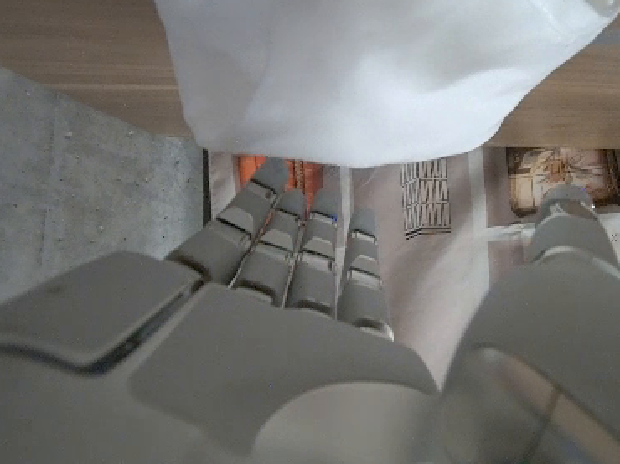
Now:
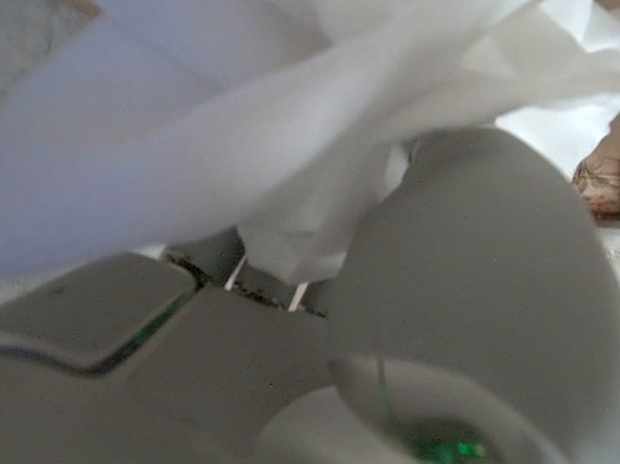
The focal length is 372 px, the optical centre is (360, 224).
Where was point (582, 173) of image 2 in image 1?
[565, 168]
